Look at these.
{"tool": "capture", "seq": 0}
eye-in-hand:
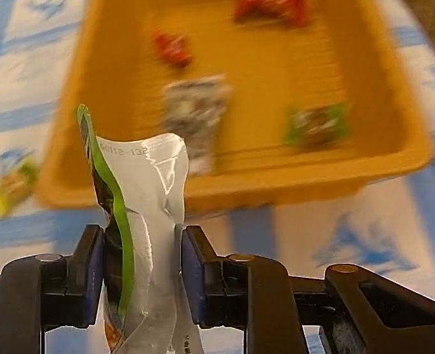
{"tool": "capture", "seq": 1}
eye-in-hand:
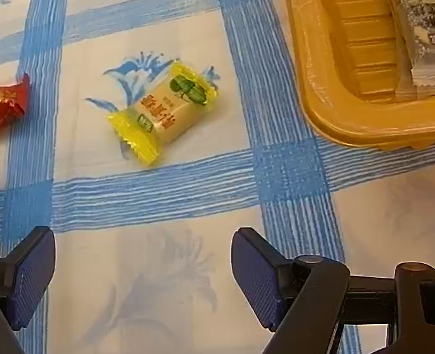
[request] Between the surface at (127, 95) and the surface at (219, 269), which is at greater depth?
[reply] surface at (127, 95)
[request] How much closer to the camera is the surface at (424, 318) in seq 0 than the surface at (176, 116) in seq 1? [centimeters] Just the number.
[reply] 13.0
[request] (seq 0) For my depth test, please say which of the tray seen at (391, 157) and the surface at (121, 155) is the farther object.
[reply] tray seen at (391, 157)
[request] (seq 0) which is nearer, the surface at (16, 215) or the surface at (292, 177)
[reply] surface at (292, 177)
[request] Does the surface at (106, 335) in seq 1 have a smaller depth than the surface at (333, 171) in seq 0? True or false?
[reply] true
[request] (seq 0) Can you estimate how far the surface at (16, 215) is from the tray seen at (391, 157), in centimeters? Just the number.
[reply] 25.8
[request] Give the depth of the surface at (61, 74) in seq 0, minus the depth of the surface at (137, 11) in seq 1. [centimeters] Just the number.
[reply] 15.5
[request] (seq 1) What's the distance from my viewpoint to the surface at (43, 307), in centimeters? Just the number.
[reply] 18.7
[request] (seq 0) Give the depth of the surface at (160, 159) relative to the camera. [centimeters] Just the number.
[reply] 14.9
